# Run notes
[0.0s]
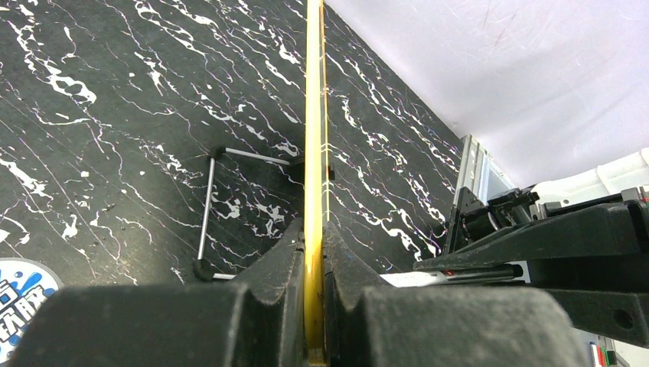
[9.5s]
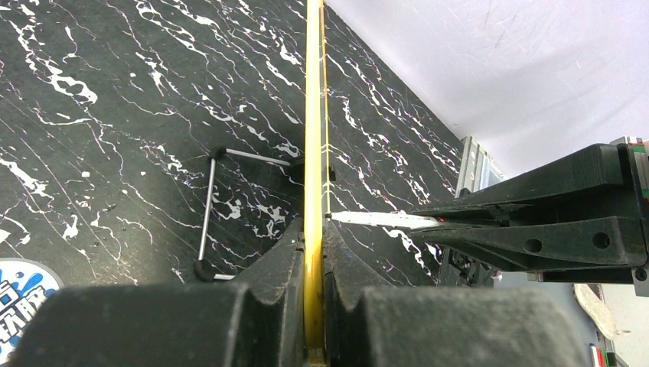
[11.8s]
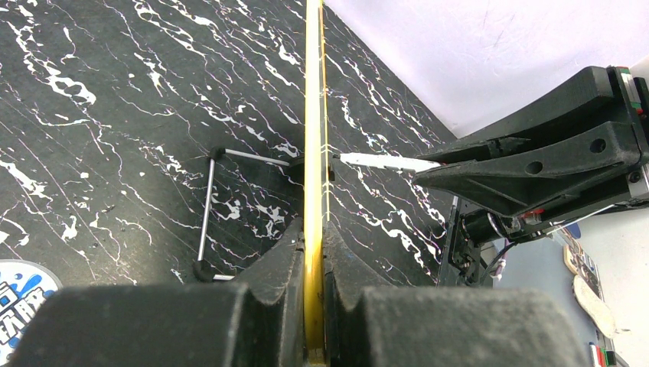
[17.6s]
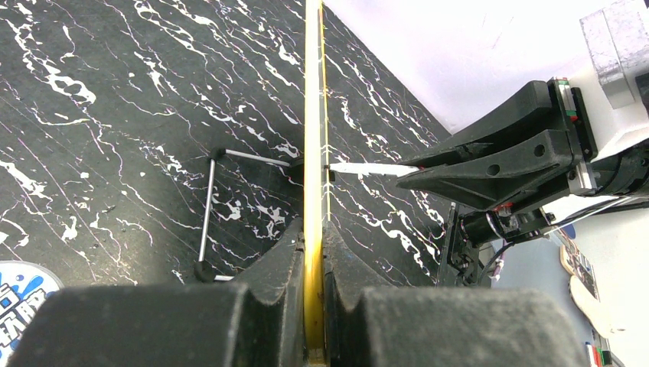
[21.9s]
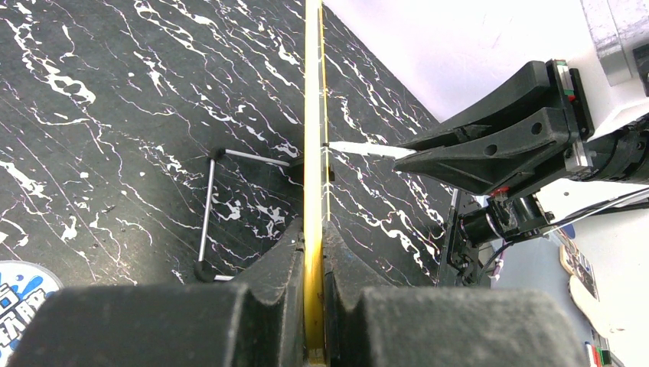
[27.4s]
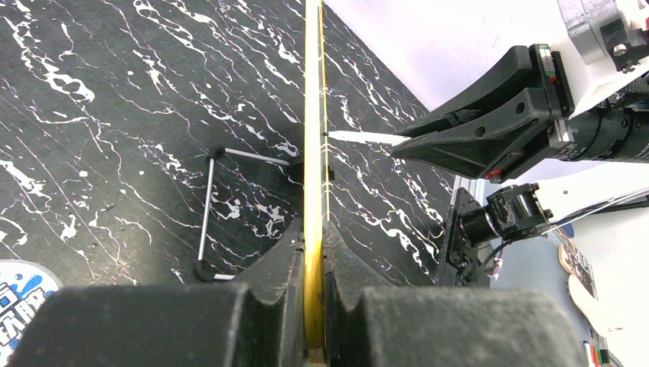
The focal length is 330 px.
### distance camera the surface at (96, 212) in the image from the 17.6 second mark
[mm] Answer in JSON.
{"estimate_mm": 295}

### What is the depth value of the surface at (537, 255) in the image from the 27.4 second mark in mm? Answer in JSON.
{"estimate_mm": 779}

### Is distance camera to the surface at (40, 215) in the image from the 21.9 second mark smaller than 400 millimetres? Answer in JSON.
{"estimate": true}

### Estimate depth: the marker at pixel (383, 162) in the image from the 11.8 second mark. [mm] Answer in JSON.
{"estimate_mm": 242}

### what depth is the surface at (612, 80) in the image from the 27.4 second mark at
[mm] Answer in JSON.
{"estimate_mm": 184}

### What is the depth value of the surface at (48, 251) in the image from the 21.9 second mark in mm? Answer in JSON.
{"estimate_mm": 264}

